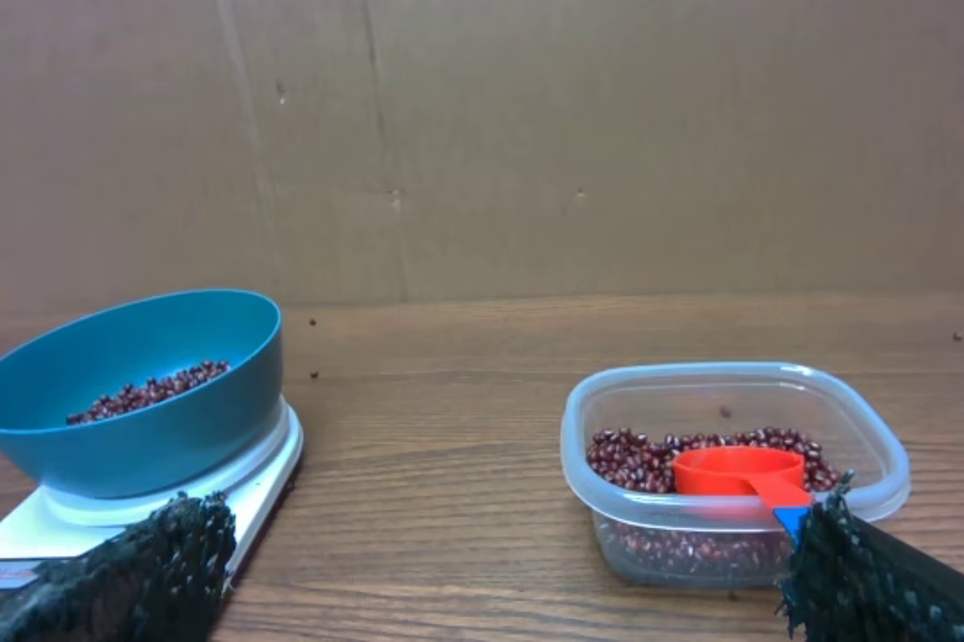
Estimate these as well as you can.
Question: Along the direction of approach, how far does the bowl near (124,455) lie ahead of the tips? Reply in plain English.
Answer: Approximately 164 mm.

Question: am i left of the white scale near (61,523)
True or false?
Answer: False.

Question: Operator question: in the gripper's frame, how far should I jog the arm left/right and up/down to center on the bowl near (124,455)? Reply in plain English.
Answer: The in-plane displacement from the gripper axis to the bowl near (124,455) amounts to 202 mm left and 114 mm down.

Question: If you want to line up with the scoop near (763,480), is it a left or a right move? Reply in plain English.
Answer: Right for the scoop near (763,480).

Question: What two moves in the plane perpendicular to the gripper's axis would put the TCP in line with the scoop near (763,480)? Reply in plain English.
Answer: Aligning the claw with the scoop near (763,480) in gripper coordinates takes 108 mm right and 102 mm down.

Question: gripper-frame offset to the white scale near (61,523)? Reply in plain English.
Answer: Go 263 mm left, 172 mm down and 176 mm forward.

